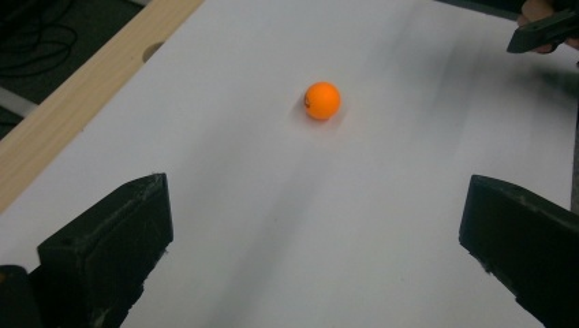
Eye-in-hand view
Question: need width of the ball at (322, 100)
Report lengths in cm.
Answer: About 3.8cm.

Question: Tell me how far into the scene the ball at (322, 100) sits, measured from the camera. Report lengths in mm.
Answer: About 312mm.

